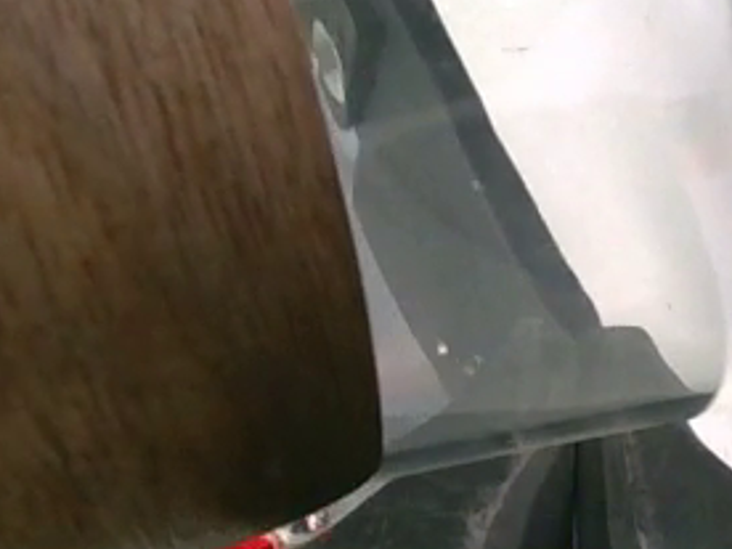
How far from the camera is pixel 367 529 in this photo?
87mm

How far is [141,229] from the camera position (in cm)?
9.0

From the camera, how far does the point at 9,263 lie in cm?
9.0

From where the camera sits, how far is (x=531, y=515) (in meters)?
0.094

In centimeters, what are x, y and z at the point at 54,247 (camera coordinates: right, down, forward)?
(-2.2, -0.2, 8.9)

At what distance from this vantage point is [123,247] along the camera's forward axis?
0.090m

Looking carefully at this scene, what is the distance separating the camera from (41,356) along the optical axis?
0.091 metres

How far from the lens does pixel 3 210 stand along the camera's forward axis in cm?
8.9

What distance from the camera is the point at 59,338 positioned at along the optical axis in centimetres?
9.1

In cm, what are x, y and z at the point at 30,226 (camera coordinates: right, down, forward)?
(-2.4, -0.4, 8.9)

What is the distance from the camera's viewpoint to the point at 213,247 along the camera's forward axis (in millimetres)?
90
